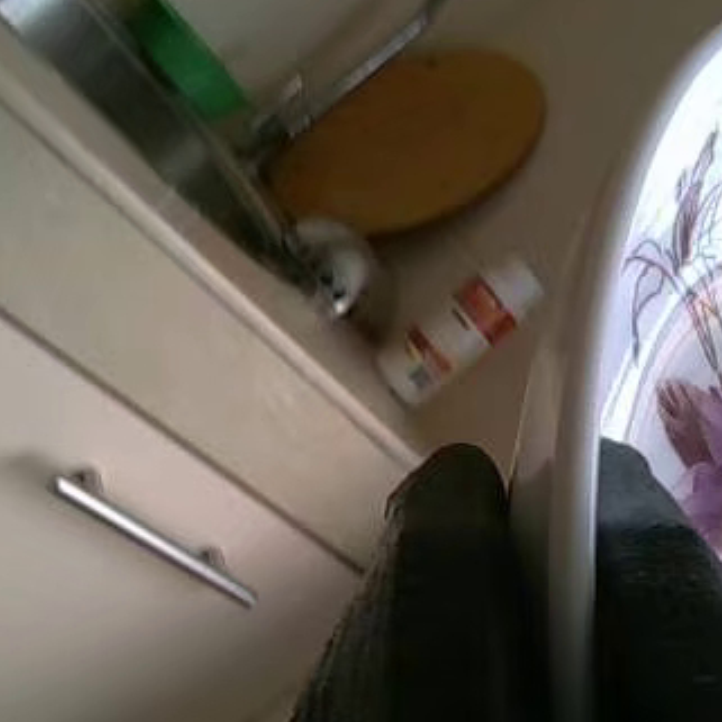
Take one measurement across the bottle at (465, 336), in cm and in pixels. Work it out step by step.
Real size ≈ 4.6 cm
Opposite edges: (443, 307), (480, 355)
Size in the image = √((480 − 443)² + (355 − 307)²) = 61 px
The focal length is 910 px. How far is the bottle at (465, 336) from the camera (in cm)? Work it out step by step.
Distance = focal length × real size / size in the image = 910 × 4.6 / 61 = 68.6 cm
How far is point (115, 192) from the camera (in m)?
0.398
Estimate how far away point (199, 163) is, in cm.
81.4
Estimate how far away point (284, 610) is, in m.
0.590
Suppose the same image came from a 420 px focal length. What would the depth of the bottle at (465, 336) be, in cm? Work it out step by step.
Distance = focal length × real size / size in the image = 420 × 4.6 / 61 = 31.7 cm
